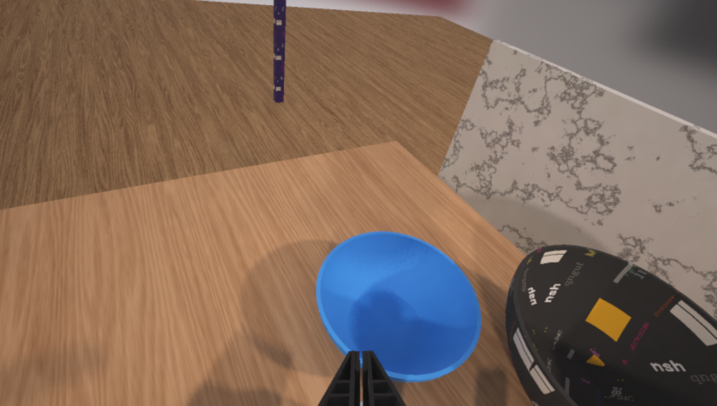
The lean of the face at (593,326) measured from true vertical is 35 deg.
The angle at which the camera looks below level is 40 deg.
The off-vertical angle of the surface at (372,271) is 36 deg.
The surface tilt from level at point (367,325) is 0 deg.
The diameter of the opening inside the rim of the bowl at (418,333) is 14.3 cm.
